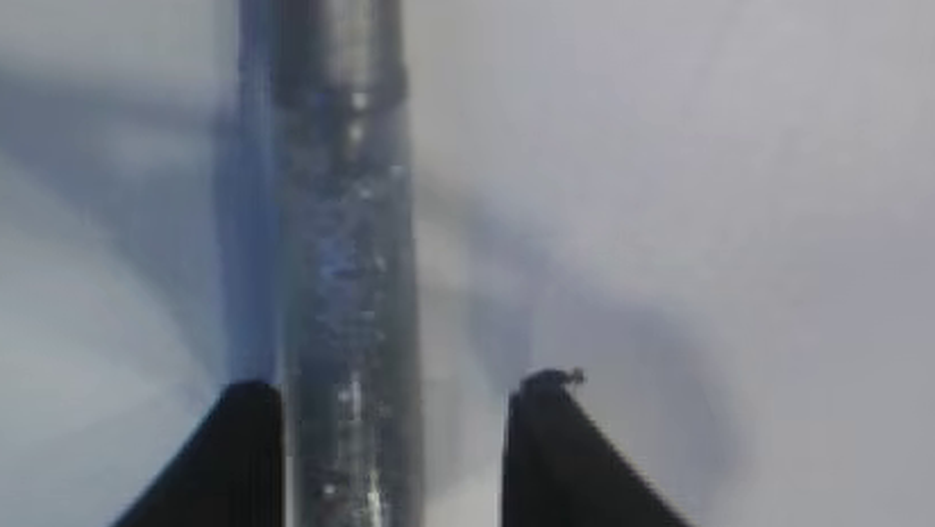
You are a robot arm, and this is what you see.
Seen from my wrist camera, is the glitter glue tube at (x=337, y=87) above or below my line, and how far?
Options: up 41 millimetres | down 41 millimetres
=> up 41 millimetres
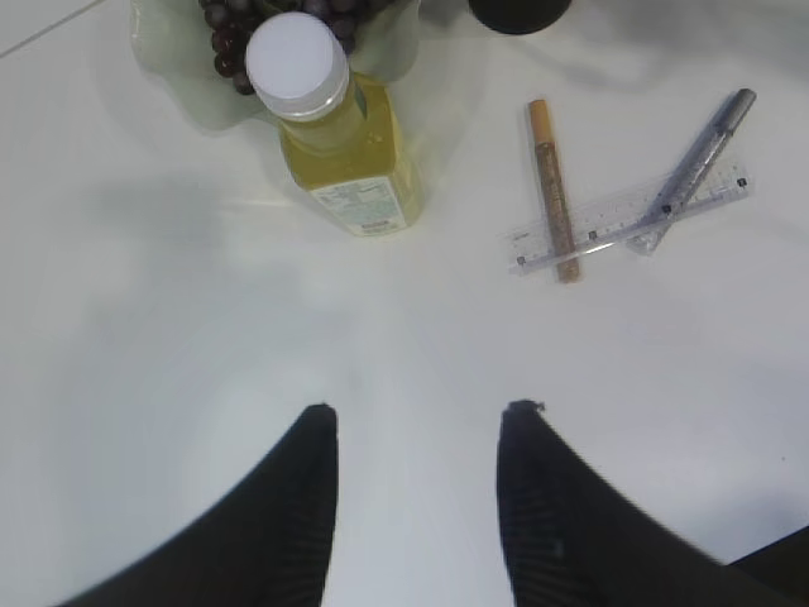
Seen from my wrist camera, is the bottle at (x=341, y=138) above or below my line, and how far?
Options: down 31 millimetres | up 31 millimetres
=> up 31 millimetres
